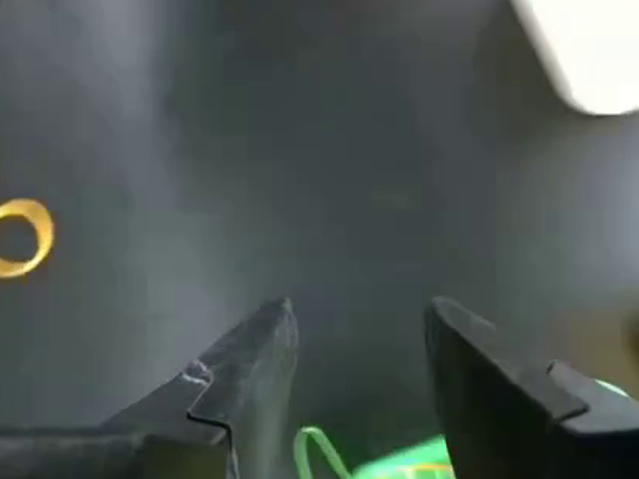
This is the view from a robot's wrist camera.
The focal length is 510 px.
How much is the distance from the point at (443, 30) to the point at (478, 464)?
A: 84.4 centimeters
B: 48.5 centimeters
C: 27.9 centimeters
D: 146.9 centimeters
C
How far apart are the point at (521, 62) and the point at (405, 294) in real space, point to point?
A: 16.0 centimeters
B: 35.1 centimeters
A
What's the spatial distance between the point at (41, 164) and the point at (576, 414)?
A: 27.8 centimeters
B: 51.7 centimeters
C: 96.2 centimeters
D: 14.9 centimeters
A
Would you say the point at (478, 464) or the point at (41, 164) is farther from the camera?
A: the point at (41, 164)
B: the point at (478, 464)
A
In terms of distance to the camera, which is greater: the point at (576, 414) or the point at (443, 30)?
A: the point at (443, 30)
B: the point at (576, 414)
A
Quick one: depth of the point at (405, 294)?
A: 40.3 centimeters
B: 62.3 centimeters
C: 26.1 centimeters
C
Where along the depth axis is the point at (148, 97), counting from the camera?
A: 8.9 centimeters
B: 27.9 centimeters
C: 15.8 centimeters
B
